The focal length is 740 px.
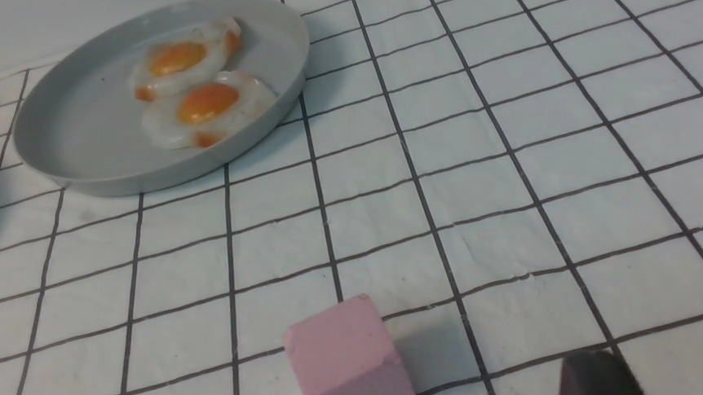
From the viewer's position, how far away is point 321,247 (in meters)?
0.340

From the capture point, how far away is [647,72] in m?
0.372

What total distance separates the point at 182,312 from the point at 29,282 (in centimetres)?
9.5

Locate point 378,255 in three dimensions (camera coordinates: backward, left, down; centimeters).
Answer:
(-32.7, -1.2, 2.6)

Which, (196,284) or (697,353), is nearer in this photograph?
(697,353)

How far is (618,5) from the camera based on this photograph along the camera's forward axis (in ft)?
1.382

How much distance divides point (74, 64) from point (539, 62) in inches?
11.99

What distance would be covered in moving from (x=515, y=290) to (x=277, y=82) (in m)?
0.215

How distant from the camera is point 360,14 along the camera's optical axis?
19.30 inches

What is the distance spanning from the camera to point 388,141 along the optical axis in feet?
1.264

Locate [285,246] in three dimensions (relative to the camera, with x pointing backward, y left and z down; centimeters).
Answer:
(-34.7, 3.1, 2.3)

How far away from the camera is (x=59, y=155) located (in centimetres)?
44.7

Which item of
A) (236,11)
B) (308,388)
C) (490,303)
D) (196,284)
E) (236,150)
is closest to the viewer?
(308,388)

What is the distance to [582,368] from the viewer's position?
0.101 metres

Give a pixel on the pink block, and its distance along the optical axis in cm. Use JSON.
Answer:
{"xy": [352, 371], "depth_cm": 24.1}

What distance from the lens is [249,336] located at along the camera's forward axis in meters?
0.312

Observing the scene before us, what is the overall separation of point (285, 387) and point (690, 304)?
0.156 m

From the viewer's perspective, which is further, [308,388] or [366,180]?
[366,180]
